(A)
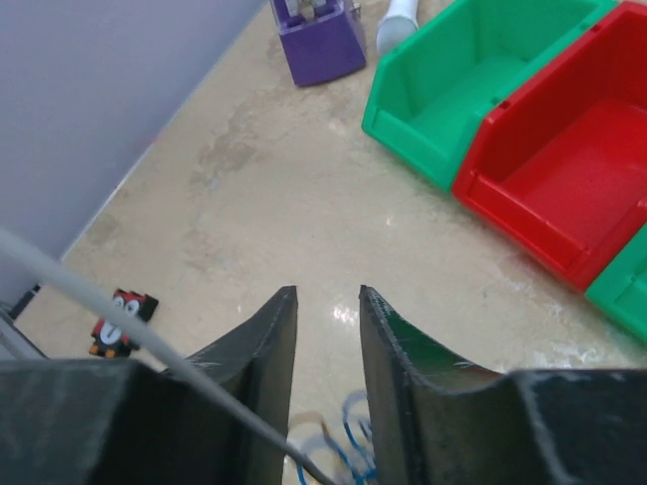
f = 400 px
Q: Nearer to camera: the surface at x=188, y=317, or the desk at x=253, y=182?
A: The surface at x=188, y=317
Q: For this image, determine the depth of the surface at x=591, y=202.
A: About 30.3 centimeters
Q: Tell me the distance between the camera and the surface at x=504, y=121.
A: About 28.0 centimeters
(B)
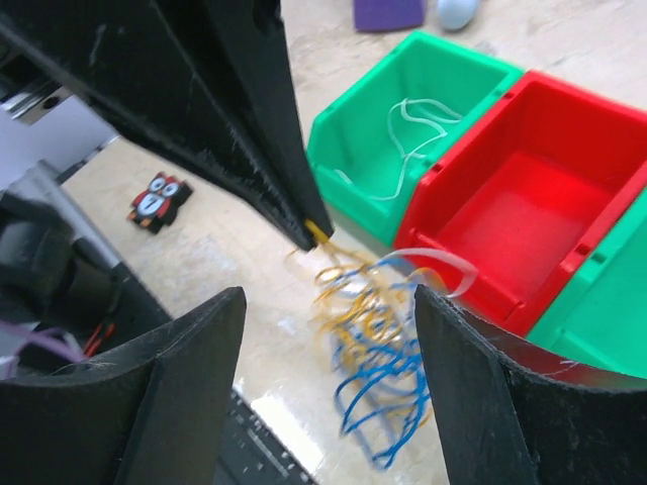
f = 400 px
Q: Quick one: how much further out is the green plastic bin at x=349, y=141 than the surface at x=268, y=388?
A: About 6.0 centimeters
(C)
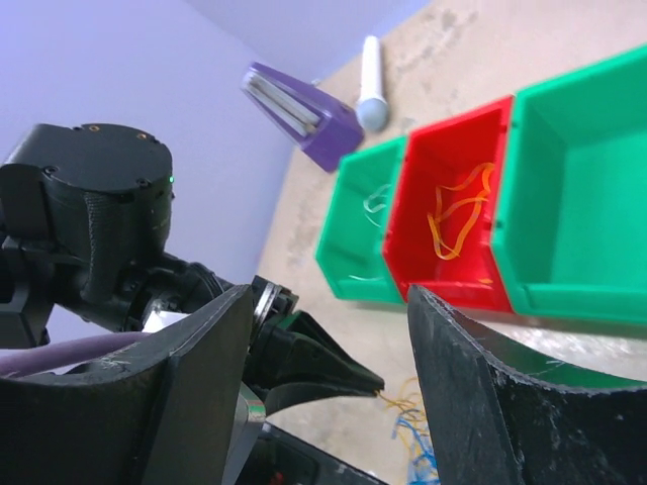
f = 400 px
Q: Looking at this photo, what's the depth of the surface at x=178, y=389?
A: About 7.9 centimeters
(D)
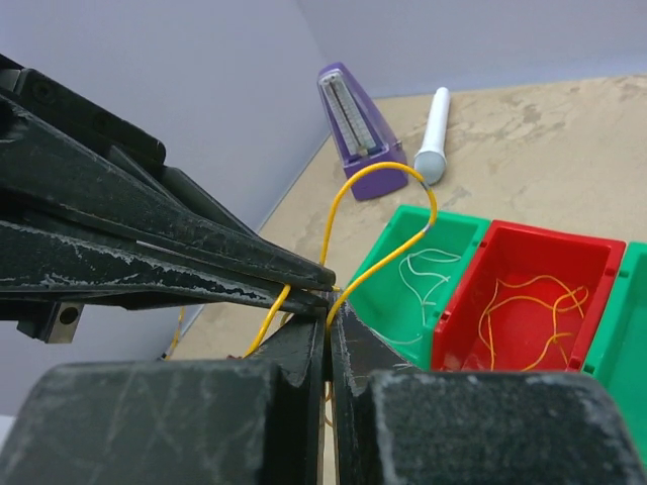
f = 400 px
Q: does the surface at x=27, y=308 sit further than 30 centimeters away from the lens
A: No
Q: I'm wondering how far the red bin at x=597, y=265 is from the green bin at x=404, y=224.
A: About 20.7 centimeters
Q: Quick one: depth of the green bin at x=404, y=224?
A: About 49.3 centimeters
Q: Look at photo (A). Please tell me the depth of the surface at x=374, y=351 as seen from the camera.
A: About 9.6 centimeters
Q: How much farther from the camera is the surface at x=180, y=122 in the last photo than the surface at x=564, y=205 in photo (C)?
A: 33.5 centimeters
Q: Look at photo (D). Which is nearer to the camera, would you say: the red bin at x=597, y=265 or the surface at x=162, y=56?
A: The red bin at x=597, y=265
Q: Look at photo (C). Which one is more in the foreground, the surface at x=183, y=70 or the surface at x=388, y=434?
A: The surface at x=388, y=434
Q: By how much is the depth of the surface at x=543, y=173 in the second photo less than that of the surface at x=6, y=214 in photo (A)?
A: 12.9 centimeters
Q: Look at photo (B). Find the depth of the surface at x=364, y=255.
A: About 36.8 centimeters
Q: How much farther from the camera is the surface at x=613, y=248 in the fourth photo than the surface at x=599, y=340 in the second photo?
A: 5.6 centimeters
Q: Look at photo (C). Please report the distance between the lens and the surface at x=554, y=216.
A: About 33.7 centimeters
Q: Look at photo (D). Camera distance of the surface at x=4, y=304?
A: About 12.1 centimeters
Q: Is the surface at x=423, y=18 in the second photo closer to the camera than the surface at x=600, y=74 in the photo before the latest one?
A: No
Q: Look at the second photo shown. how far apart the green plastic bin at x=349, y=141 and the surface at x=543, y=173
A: About 18.2 centimeters
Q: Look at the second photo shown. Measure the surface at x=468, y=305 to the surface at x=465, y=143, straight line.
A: About 12.2 centimeters
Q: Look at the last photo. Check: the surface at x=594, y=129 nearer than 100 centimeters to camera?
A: Yes
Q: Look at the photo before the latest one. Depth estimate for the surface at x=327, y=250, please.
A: About 49.3 centimeters
